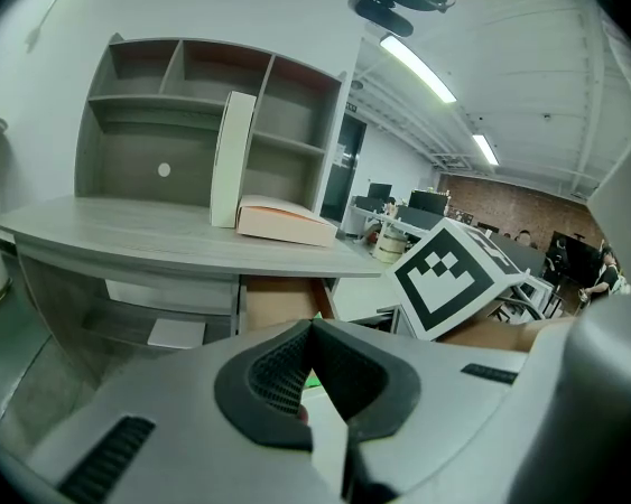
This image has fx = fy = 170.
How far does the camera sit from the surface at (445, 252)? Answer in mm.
The camera sees the surface at (445, 252) at a depth of 102 mm.
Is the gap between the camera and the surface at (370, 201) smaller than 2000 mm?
No
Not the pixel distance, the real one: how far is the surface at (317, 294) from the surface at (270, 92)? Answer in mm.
The Euclidean distance from the surface at (317, 294) to the surface at (270, 92) measures 711 mm.
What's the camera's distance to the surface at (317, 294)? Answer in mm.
The distance between the lens and the surface at (317, 294) is 418 mm.
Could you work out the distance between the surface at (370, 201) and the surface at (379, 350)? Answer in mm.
The distance of the surface at (370, 201) from the surface at (379, 350) is about 3393 mm.
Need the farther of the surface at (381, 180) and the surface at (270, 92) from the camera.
Between the surface at (381, 180) and the surface at (270, 92), the more distant from the lens is the surface at (381, 180).
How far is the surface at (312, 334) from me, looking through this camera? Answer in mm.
The surface at (312, 334) lies at roughly 102 mm from the camera.
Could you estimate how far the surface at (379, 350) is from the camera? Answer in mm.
The depth of the surface at (379, 350) is 72 mm.
